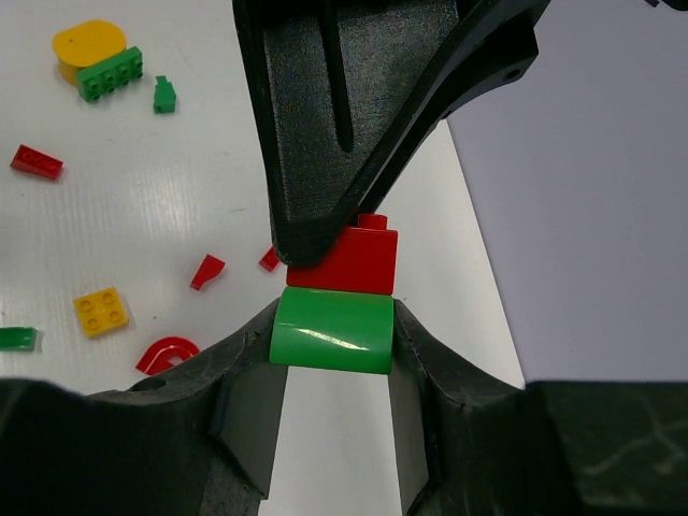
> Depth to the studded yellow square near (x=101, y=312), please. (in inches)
13.3 inches.
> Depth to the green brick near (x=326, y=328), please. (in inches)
4.5 inches.
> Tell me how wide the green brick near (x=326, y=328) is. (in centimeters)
I'd say 2.2 centimeters.
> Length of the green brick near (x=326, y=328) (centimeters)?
It's 3.2 centimeters long.
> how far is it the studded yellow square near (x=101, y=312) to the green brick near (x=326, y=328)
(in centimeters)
Somewhere around 29.8 centimeters.
